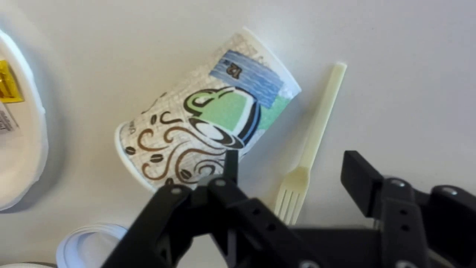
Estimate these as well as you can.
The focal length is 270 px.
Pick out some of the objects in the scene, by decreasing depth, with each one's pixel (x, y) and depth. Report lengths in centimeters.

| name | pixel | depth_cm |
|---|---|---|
| white plastic lid | [88, 246] | 29.9 |
| white plate | [23, 155] | 27.5 |
| beige plastic fork | [293, 188] | 25.7 |
| yellow packet | [9, 92] | 25.5 |
| paper coffee cup | [231, 99] | 17.4 |

